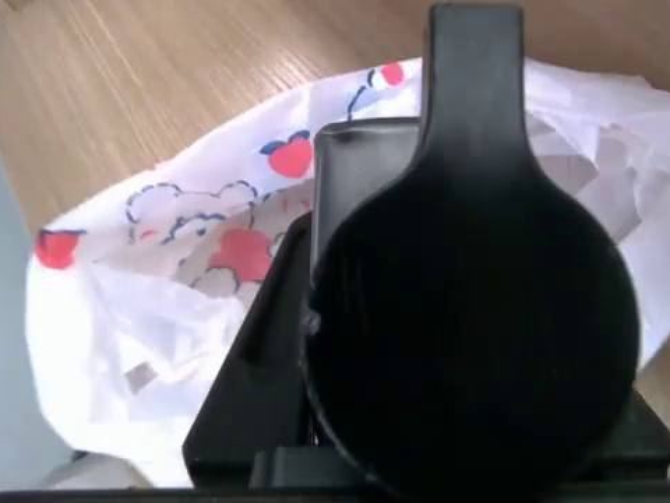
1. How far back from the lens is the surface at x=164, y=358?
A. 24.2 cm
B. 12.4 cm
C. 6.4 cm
A
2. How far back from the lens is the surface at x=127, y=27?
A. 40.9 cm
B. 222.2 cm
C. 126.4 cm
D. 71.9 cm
A
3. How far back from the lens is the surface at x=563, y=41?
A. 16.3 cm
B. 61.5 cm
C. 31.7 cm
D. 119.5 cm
C
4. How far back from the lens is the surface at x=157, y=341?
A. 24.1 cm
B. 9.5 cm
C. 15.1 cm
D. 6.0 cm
A
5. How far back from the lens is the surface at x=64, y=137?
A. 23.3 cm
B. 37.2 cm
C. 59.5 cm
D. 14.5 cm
B
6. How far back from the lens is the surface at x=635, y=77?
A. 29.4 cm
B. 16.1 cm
A
